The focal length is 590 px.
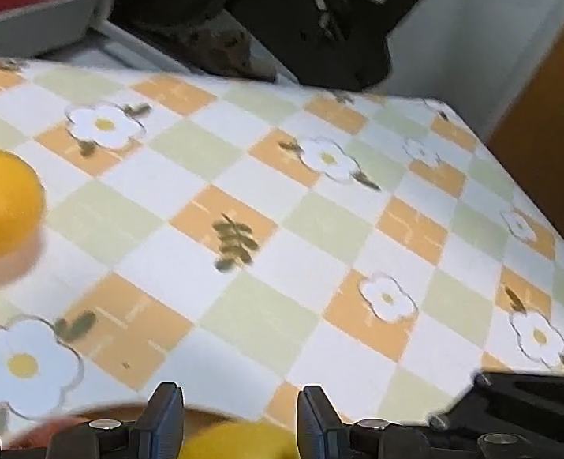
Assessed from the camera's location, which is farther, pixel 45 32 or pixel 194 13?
pixel 194 13

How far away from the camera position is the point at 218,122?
0.465 metres

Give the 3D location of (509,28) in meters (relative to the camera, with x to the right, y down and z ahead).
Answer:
(0.566, -0.497, 1.323)

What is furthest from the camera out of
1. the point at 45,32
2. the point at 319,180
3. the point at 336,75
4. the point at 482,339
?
the point at 336,75

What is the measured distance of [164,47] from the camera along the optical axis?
1.416m

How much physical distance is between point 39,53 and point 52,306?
3.493ft

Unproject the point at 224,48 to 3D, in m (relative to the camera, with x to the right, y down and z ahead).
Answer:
(-0.146, -0.476, 1.500)

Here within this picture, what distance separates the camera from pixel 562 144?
857mm

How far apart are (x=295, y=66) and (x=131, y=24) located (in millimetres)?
438

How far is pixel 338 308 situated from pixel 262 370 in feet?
0.250

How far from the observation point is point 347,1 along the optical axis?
113.6cm

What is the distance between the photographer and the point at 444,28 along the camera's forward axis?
138.9 cm

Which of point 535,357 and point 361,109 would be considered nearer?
point 535,357

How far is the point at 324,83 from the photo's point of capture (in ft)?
4.354

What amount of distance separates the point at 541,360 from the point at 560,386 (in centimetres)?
22.6

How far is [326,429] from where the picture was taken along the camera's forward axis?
124 mm

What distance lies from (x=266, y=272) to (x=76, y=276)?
117 millimetres

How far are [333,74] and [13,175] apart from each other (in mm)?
1107

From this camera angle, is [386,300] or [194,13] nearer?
[386,300]

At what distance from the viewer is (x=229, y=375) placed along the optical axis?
30.0 cm

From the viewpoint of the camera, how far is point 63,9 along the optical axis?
1.152m

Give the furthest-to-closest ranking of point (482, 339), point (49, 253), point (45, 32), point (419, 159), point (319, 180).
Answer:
1. point (45, 32)
2. point (419, 159)
3. point (319, 180)
4. point (482, 339)
5. point (49, 253)

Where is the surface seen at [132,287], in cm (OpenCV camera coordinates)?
(-8.1, 3.1, 31.5)
